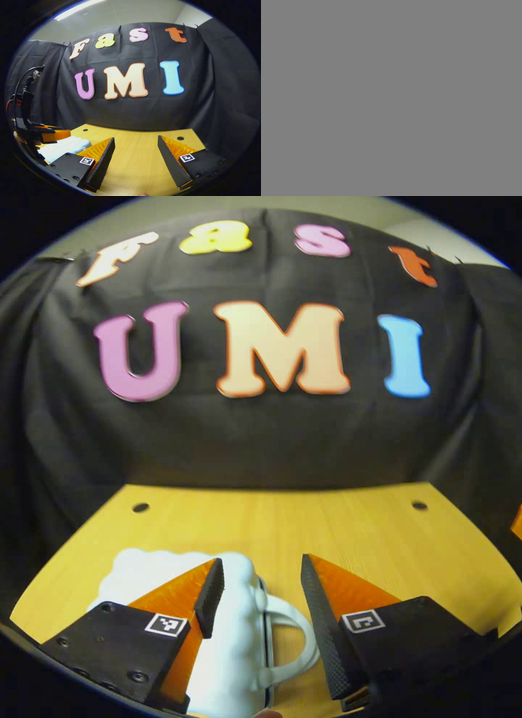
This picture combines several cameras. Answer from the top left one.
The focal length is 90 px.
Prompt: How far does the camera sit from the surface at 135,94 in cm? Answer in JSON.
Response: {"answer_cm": 67.0}

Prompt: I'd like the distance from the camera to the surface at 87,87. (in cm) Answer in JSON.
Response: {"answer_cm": 73.5}

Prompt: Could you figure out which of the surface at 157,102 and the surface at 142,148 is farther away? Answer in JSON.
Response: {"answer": "surface at 157,102"}

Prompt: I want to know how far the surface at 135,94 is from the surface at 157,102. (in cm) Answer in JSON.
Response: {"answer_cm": 18.2}

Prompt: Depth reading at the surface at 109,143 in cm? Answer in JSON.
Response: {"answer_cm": 11.9}

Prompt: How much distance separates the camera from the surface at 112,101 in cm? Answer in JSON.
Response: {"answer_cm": 71.2}

